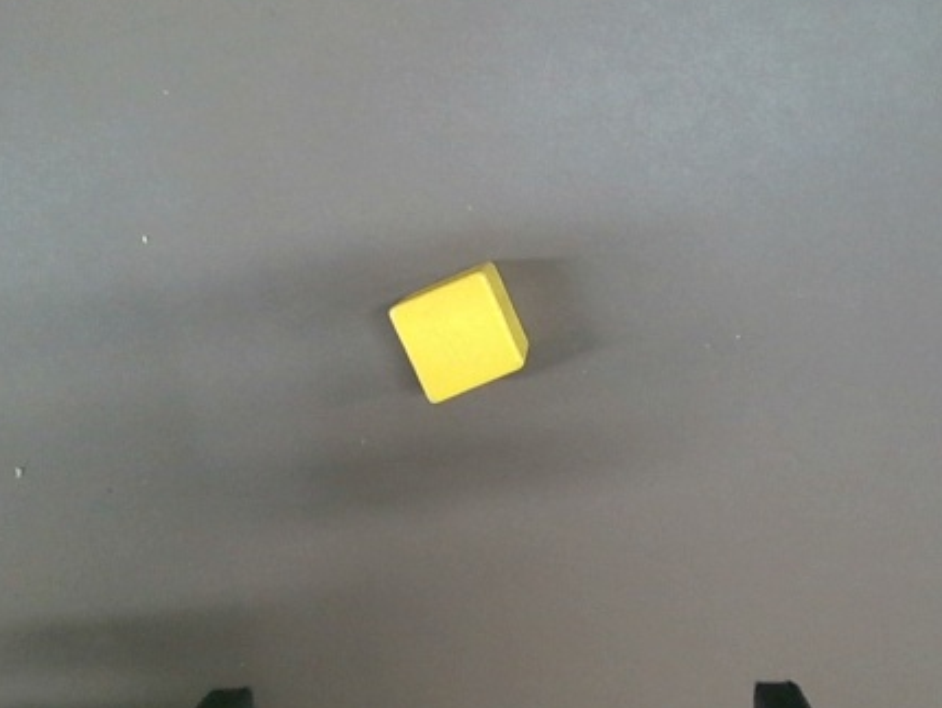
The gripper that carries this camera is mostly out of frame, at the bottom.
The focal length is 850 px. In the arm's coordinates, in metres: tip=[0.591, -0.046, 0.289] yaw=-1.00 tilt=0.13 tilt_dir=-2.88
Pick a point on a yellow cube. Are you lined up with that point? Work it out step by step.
Yellow cube: at (461, 334)
Where the gripper would land: (556, 373)
Offset right in the picture ≈ -0.044 m
Offset up in the picture ≈ 0.028 m
Picture right, in the arm's axes = (cos(yaw), sin(yaw)) = (cos(-1.00), sin(-1.00)) = (0.540, -0.841)
Picture up, in the arm's axes = (-sin(yaw), cos(yaw)) = (0.841, 0.540)
Move = offset right × picture right + offset up × picture up = -0.044 × (0.540, -0.841) + 0.028 × (0.841, 0.540) = (0.000, 0.052) m
New position = tip + move = (0.591, -0.046) + (0.000, 0.052) = (0.591, 0.006) m
Length of the move = √(0.000² + 0.052²) = 0.052 m
Lined up (within 0.02 m)? 0.052 ≥ 0.02, so no
